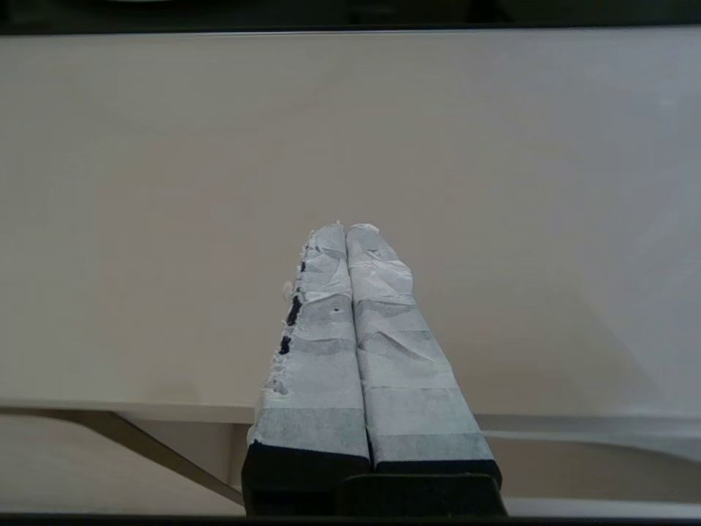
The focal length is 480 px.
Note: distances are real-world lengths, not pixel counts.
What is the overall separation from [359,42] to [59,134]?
22.0 centimetres

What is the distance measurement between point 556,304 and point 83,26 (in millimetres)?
383

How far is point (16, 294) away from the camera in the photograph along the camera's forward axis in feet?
0.780

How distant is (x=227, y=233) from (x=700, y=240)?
0.258 m

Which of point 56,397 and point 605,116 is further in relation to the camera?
point 605,116

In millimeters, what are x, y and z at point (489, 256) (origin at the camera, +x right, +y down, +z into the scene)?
(74, -3, 262)

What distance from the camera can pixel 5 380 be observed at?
8.43 inches

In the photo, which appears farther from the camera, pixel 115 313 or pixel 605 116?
pixel 605 116

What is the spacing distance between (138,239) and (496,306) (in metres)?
0.197

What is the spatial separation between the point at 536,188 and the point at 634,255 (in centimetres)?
6.2

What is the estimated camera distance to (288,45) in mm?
349

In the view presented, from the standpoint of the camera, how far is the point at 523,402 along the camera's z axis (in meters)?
0.222

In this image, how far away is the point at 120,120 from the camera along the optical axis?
0.305 metres

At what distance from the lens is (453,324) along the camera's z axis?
0.790ft

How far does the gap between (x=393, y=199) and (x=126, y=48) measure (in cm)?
23.7

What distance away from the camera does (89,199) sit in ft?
0.891

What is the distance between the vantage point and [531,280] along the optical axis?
256 millimetres

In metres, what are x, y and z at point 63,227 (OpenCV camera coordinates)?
(-0.166, -0.021, 0.260)

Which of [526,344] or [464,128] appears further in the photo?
[464,128]

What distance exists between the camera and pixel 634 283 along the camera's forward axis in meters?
0.258

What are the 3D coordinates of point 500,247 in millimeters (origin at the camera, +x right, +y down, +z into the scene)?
(81, -8, 266)
